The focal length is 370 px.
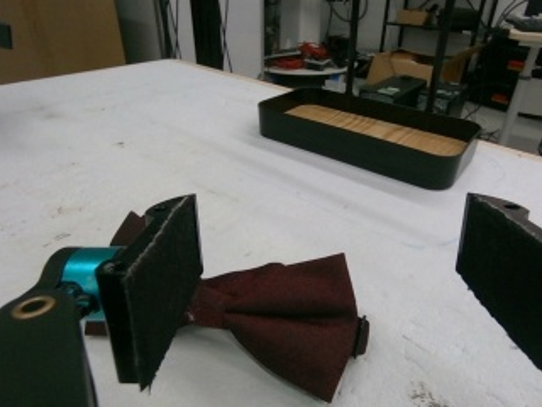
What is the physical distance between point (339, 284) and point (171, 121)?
321mm

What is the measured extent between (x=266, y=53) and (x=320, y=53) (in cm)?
42.9

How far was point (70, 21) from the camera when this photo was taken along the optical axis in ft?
5.502

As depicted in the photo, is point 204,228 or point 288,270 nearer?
point 288,270

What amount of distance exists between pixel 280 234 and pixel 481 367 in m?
0.130

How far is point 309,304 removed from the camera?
0.151m

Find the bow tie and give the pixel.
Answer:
[288,317]

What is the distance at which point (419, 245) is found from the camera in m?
0.227

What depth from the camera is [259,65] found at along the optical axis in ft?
8.171

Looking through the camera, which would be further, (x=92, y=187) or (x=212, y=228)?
(x=92, y=187)

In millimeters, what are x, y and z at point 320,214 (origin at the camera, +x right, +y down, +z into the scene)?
(35, 8, 257)

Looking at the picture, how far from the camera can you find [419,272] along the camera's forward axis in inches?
8.12

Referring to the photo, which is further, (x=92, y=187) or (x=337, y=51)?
(x=337, y=51)

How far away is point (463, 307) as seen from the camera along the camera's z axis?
18.4 centimetres

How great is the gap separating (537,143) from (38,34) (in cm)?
253.2

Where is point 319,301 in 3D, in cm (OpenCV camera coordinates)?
(2.0, 4.0, 15.1)

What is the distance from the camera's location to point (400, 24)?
2784 mm

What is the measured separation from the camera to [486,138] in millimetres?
1864
